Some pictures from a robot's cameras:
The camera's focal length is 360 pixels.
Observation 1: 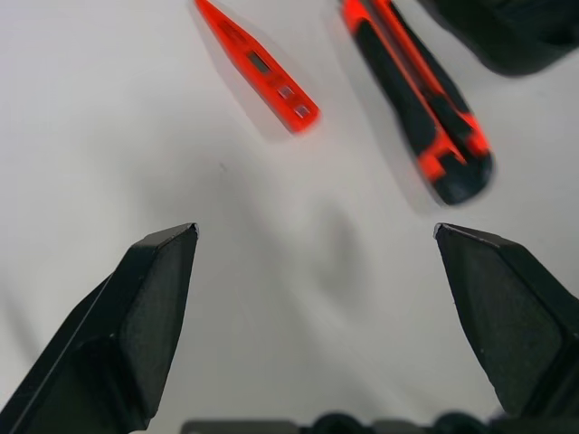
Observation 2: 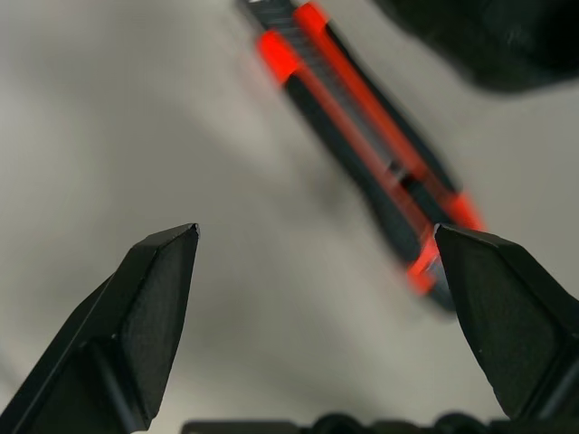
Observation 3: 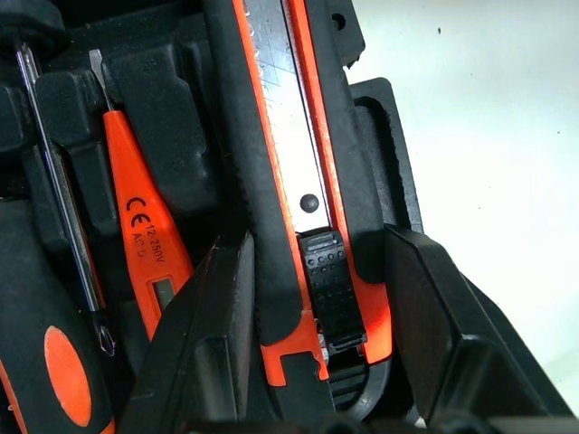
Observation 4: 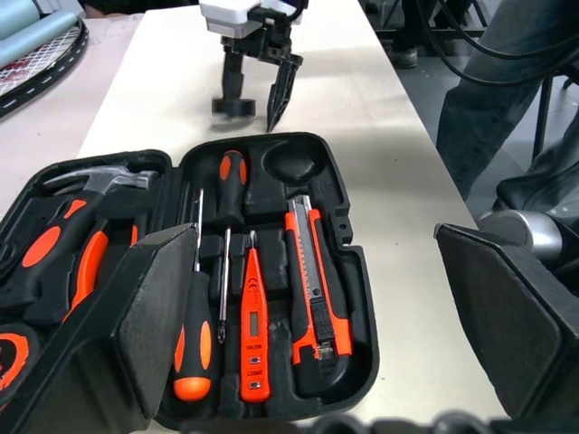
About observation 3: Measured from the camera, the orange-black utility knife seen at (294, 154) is 3.6 inches away.
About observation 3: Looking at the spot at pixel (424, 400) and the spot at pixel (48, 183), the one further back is the spot at pixel (48, 183).
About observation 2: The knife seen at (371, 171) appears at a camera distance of 4.4 inches.
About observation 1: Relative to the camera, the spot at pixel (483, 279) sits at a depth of 3.2 inches.
